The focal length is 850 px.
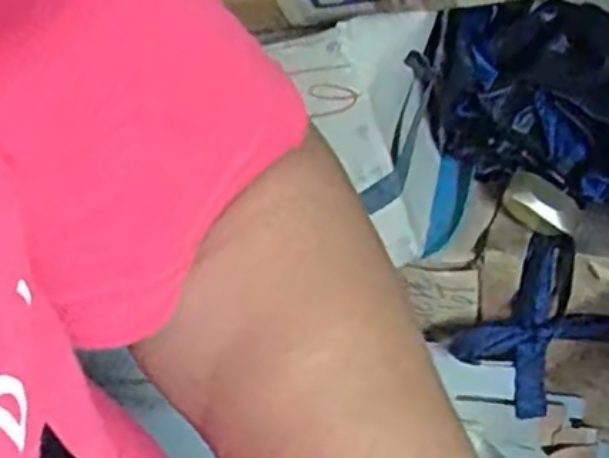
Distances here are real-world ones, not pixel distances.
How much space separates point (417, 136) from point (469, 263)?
4.13 inches

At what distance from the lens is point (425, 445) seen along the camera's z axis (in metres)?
0.227

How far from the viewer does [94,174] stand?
0.223 metres

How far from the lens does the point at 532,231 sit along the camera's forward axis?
0.539 meters

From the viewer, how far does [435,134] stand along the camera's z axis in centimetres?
58.6

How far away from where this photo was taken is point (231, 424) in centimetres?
25.9

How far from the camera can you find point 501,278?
0.527 m

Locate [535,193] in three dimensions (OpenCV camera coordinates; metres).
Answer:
(0.147, -0.023, 0.528)

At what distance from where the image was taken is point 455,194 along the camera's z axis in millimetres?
580

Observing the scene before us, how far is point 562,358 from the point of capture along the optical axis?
0.558 m

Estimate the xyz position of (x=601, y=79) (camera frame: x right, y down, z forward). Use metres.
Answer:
(0.178, -0.090, 0.498)

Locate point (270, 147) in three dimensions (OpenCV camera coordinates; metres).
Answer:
(-0.010, -0.025, 0.270)

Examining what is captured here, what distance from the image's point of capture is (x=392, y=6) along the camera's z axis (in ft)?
1.569
